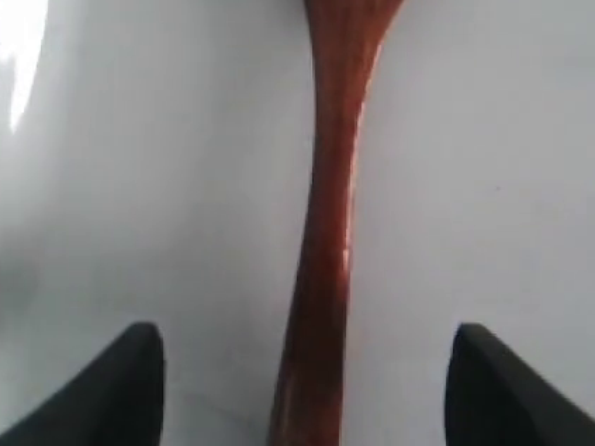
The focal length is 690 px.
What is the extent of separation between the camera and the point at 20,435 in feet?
0.273

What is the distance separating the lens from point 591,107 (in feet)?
0.444

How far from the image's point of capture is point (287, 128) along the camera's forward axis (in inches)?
5.36

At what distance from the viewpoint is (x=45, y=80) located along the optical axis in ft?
0.446

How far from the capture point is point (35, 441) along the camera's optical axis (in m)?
0.082

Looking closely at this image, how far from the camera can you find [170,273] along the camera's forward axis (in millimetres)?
140

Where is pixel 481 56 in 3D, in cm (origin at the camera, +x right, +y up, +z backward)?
(3.6, 3.3, -13.4)

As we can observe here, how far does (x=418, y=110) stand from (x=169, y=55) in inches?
1.96

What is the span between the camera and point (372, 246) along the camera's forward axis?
0.455 ft

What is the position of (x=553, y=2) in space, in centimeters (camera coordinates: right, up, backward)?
(5.0, 4.3, -13.3)

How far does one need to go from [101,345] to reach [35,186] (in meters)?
0.034

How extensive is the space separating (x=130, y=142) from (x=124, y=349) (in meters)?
0.047

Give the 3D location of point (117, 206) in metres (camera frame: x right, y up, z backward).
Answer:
(-0.036, 0.003, -0.138)

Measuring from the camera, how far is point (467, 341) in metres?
0.113

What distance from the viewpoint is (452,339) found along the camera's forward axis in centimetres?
14.1

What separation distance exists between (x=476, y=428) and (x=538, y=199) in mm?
51

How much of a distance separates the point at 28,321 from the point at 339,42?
8.3 centimetres

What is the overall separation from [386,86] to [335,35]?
2.0cm
